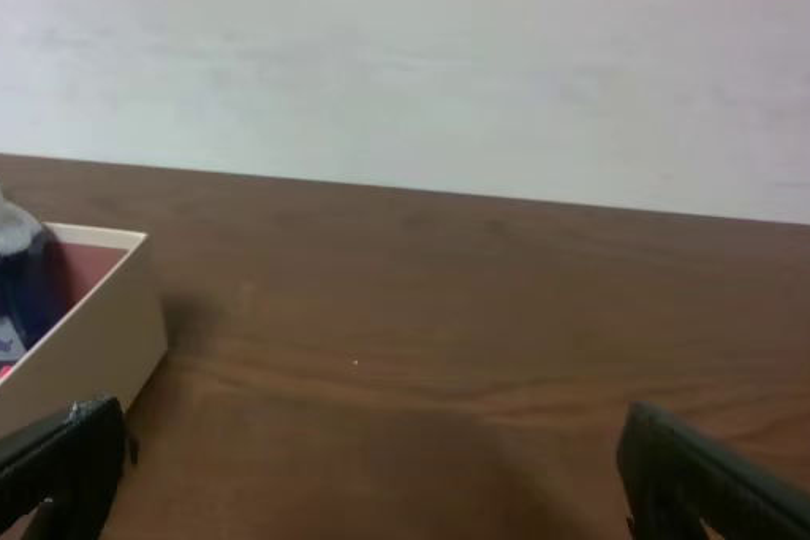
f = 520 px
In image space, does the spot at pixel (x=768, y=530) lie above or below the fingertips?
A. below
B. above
A
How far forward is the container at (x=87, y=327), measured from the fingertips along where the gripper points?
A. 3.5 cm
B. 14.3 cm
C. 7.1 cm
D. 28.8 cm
B
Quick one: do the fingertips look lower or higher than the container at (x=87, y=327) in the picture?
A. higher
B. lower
B
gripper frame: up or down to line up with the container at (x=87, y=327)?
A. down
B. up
A
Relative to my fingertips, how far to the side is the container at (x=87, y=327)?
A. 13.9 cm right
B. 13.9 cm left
B
